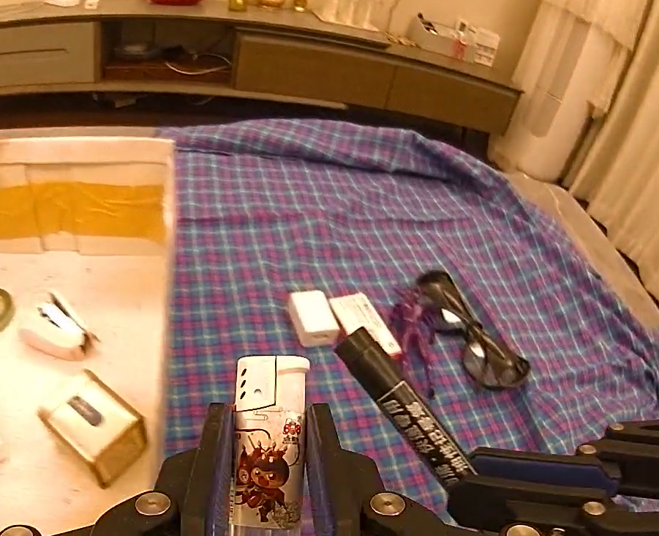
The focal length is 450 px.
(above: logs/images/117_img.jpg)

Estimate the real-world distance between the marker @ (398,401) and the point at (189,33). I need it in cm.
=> 187
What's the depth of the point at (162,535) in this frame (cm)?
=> 6
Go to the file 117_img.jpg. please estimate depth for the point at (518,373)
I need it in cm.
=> 39
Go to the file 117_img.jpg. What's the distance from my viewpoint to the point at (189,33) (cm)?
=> 161
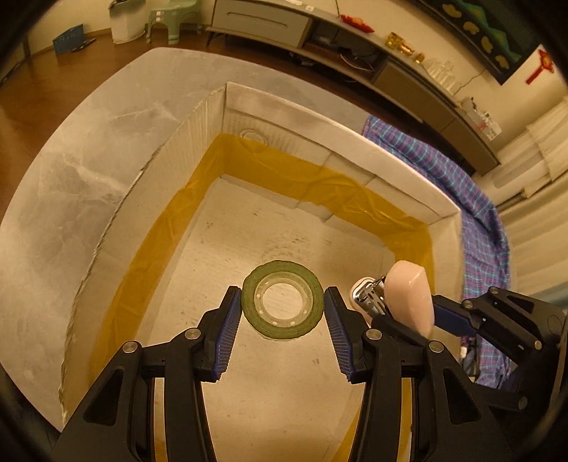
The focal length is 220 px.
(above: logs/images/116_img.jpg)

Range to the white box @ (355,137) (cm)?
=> 14
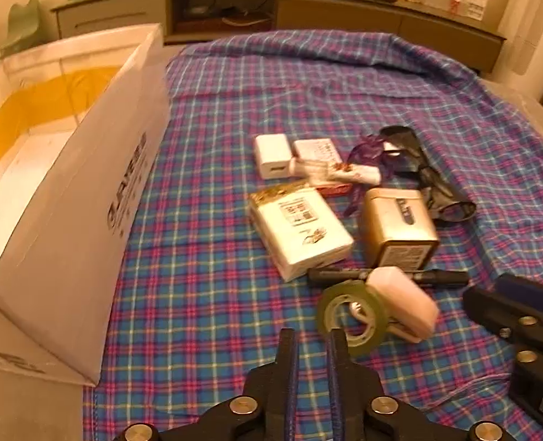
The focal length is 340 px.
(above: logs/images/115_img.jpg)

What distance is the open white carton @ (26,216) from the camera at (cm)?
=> 13
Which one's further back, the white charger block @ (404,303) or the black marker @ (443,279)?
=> black marker
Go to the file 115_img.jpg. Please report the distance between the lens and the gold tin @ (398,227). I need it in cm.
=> 22
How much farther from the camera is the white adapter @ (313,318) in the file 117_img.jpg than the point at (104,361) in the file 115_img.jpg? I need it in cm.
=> 18
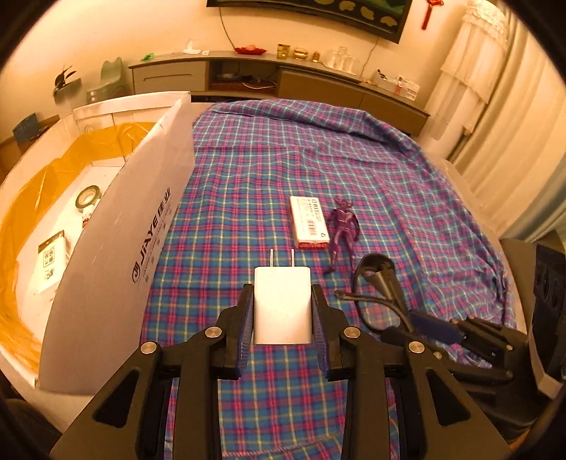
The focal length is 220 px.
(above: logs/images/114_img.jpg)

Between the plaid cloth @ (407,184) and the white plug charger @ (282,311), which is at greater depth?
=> plaid cloth
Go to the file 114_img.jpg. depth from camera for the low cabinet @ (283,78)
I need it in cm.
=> 118
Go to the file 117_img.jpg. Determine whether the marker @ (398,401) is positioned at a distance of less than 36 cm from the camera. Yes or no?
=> Yes.
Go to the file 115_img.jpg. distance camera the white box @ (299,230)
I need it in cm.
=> 24
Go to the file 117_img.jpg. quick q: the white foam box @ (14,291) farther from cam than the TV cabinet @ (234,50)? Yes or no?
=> No.
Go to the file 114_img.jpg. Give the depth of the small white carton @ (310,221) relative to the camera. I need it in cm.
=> 26
